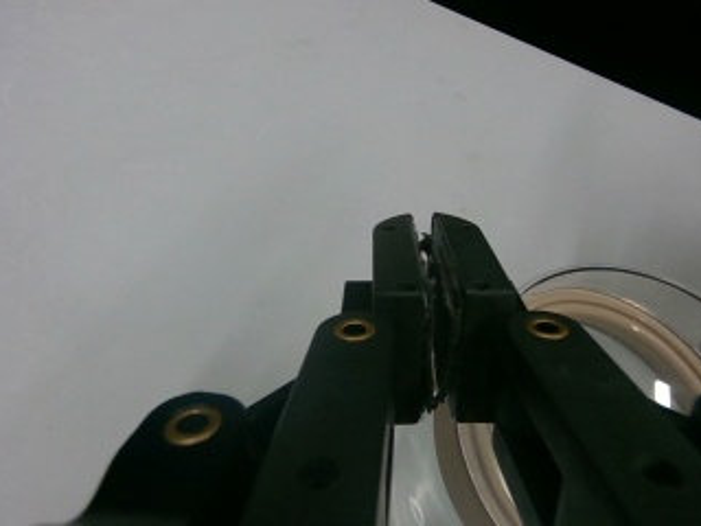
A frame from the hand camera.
How much deeper does the point at x=478, y=44 sit in the image than the point at x=312, y=266?
A. 13 cm
B. 8 cm
Answer: A.
Let me check the distance from the point at x=504, y=86 to the point at x=478, y=44.
A. 11 cm
B. 5 cm
C. 23 cm
D. 50 cm
Answer: B.
Can you estimate how far the point at x=493, y=369 is from the point at x=18, y=73?
A. 64 cm
B. 31 cm
C. 15 cm
D. 132 cm
Answer: B.
Give me the range from the camera to the point at x=18, y=73.
A. 27 cm
B. 69 cm
C. 17 cm
D. 44 cm
Answer: A.
If you stretched a string from the point at x=421, y=136 straight to the point at x=323, y=239, how long would it be?
A. 17 cm
B. 10 cm
C. 29 cm
D. 48 cm
Answer: B.
